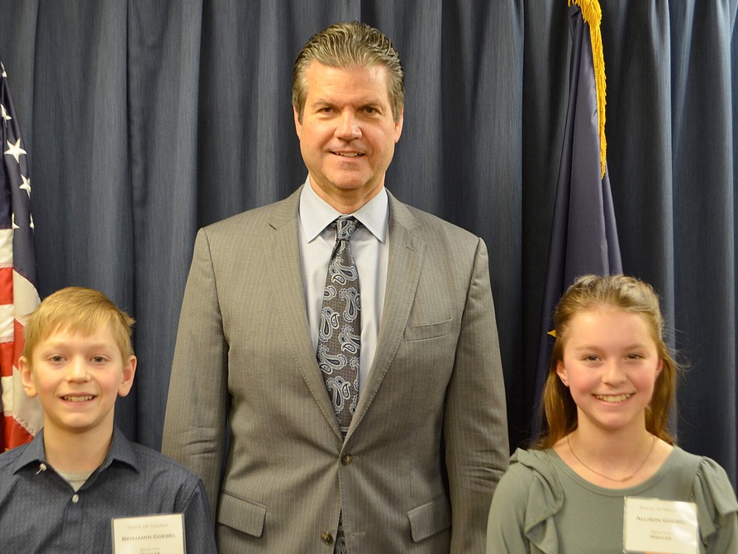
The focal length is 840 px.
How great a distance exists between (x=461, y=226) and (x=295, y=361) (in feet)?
3.24

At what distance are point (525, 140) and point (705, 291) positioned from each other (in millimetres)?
722

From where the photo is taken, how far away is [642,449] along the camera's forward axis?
1.78 meters

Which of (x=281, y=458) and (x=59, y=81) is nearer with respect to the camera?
(x=281, y=458)

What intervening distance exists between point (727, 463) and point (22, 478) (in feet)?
6.54

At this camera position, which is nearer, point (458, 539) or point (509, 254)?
point (458, 539)

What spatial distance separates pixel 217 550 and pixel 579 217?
1.31 m

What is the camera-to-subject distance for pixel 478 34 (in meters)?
2.57

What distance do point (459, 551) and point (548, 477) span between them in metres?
0.28

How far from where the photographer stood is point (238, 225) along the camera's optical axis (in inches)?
76.2

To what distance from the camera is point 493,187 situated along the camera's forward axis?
2.51 m

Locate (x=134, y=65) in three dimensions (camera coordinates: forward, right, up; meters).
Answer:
(2.40, -0.67, 0.60)

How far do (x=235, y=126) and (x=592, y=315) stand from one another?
3.98 ft

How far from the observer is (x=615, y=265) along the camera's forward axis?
7.85ft

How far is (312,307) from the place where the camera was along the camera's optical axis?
185cm

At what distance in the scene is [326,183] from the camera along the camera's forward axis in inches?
74.2

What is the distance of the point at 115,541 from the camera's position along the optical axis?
1.58 m

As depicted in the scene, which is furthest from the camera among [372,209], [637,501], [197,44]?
[197,44]

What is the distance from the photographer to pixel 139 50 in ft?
7.88

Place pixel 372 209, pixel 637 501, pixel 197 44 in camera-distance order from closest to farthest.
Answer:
pixel 637 501 < pixel 372 209 < pixel 197 44

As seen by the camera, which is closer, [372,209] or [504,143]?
[372,209]

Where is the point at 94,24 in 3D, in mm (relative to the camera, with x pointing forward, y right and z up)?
(2396, -785, 722)

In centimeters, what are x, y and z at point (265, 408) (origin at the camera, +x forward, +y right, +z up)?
(181, -22, -29)
